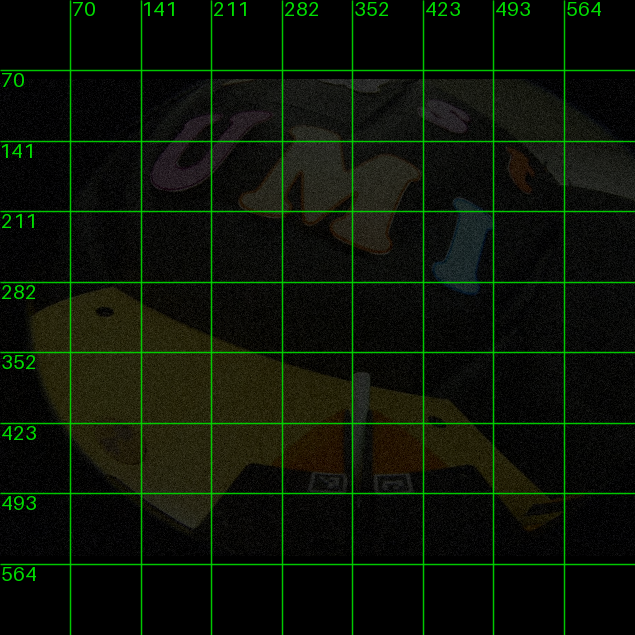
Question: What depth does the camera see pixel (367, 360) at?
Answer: I'd say 564 mm.

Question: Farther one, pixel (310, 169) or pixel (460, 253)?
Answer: I'd go with pixel (460, 253).

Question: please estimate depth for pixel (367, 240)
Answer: The depth is 458 mm.

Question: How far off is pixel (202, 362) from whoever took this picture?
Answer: The camera is 406 mm from pixel (202, 362).

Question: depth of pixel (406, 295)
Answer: 510 mm.

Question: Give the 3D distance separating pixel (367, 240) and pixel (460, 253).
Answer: I'd say 263 mm.

